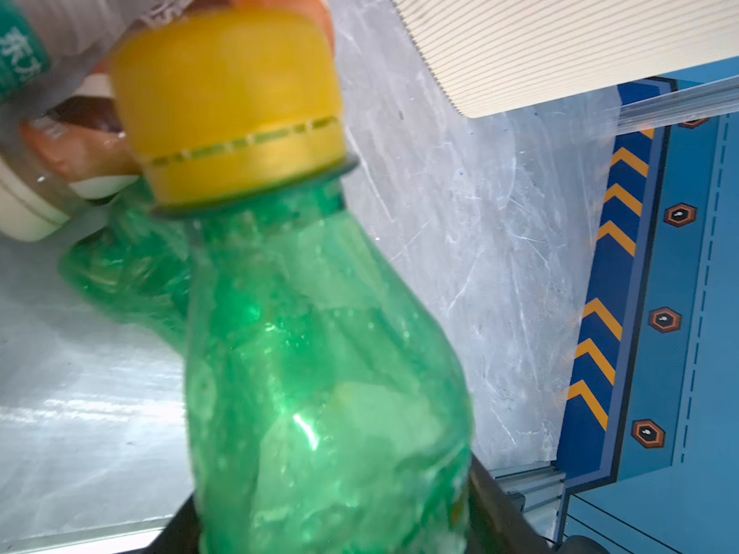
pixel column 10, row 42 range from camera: 94 millimeters
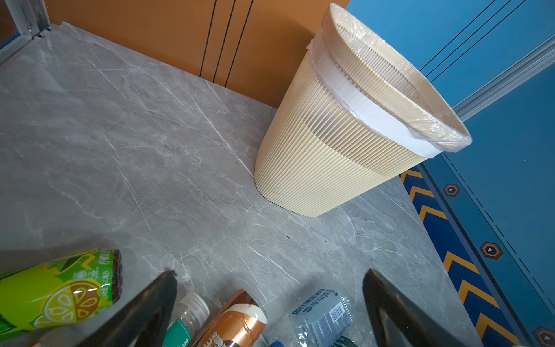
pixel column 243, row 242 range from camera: 358 millimeters
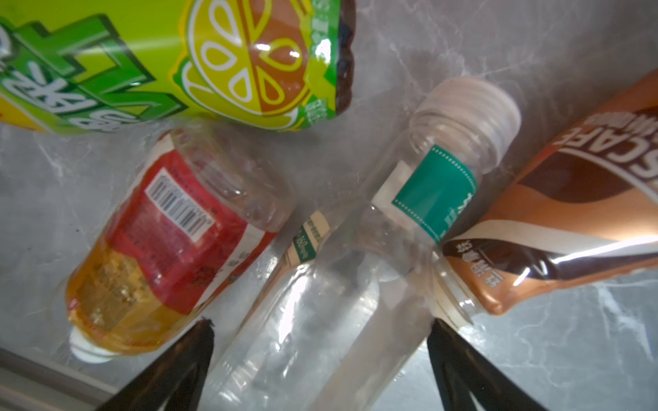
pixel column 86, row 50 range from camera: 80 millimeters
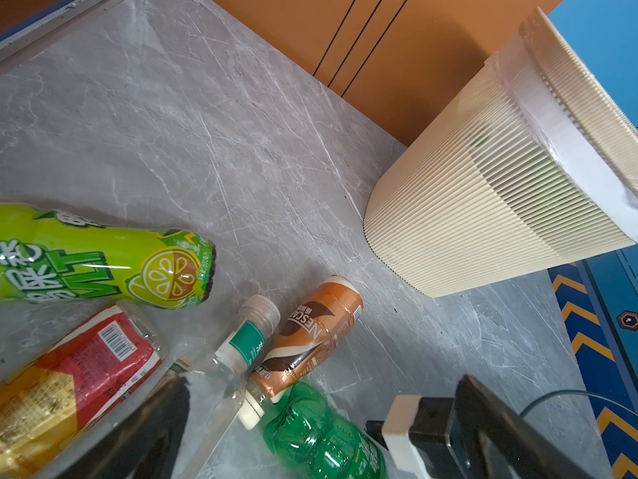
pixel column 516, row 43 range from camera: 293 millimeters
